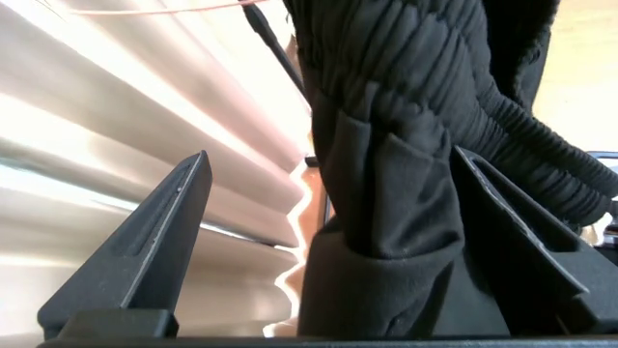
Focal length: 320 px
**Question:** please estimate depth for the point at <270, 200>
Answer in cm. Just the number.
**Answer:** 109.9

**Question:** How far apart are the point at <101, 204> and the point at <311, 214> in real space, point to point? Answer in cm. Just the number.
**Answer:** 85.2

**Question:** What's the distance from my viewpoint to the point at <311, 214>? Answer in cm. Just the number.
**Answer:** 127.2

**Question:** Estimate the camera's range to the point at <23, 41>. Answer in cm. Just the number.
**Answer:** 40.0

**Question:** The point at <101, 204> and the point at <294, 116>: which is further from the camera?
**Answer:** point at <294, 116>

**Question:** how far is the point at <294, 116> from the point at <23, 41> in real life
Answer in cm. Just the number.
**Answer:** 83.4

